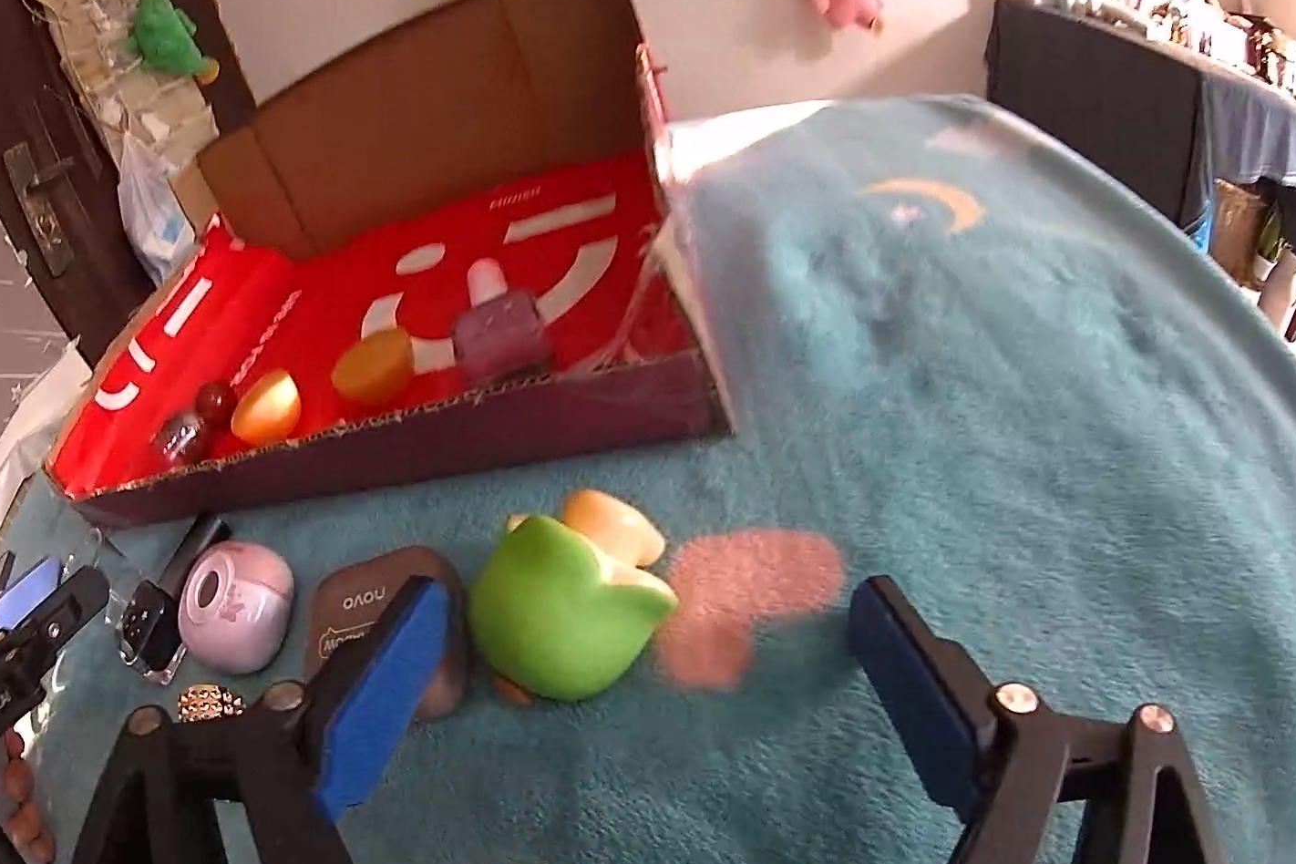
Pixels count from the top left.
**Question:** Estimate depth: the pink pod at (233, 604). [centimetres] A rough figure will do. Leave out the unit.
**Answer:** 13

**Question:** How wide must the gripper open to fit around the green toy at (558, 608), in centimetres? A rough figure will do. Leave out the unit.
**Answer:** 4

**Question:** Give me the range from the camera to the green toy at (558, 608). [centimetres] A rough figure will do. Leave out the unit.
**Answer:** 11

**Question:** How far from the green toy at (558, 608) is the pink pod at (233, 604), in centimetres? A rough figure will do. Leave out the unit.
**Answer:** 11

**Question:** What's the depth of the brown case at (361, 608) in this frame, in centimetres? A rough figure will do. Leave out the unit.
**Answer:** 13

